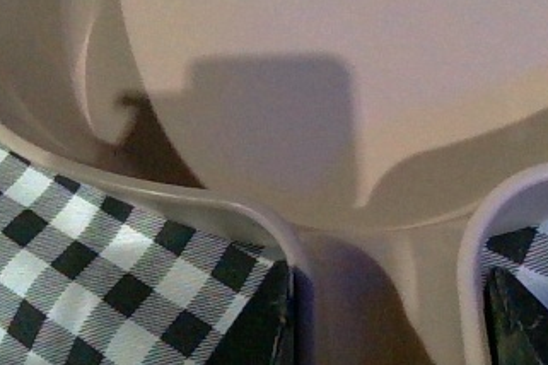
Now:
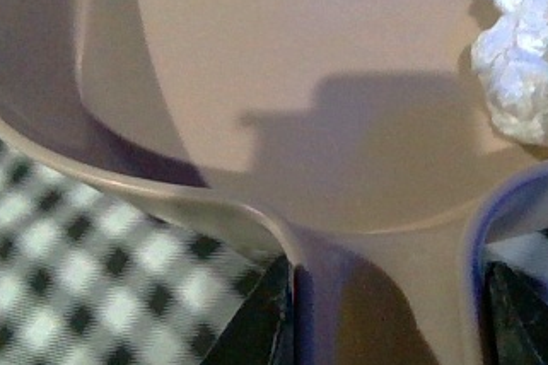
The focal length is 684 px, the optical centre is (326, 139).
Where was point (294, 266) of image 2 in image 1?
on the gripper
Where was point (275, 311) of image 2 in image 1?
on the gripper
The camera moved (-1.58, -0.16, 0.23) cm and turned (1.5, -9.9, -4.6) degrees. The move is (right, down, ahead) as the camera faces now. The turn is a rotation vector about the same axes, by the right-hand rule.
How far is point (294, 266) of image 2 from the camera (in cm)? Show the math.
Same point in image 1: it moves with the camera, so can't triangulate
Depth ≈ 10.0 cm
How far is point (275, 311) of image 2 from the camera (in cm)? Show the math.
Same point in image 1: it moves with the camera, so can't triangulate
Depth ≈ 8.8 cm
